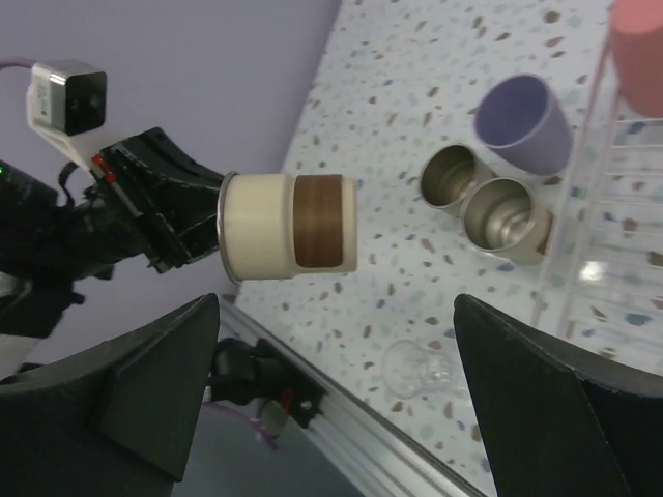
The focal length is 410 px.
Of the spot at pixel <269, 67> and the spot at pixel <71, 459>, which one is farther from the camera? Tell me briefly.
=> The spot at pixel <269, 67> is deeper.
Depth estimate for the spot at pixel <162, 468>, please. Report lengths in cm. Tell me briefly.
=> Approximately 10.1 cm.
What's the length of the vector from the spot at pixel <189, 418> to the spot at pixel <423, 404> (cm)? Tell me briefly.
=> Close to 42.8 cm.
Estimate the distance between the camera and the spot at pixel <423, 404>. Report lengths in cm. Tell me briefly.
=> The depth is 49.8 cm.
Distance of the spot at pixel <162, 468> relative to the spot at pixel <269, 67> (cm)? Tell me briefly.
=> Approximately 86.4 cm.
